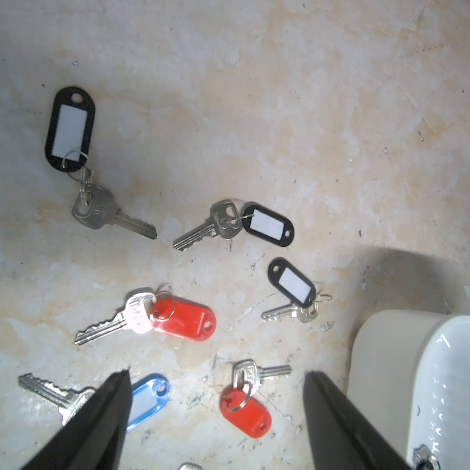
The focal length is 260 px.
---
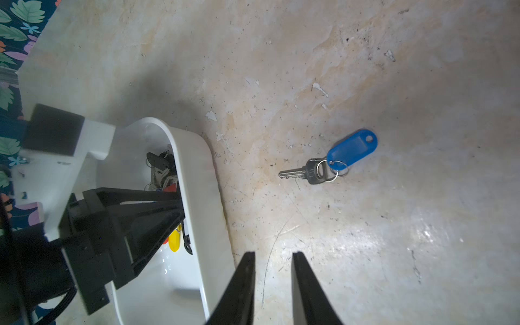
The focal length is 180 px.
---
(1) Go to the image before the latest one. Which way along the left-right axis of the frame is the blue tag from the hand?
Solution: Left.
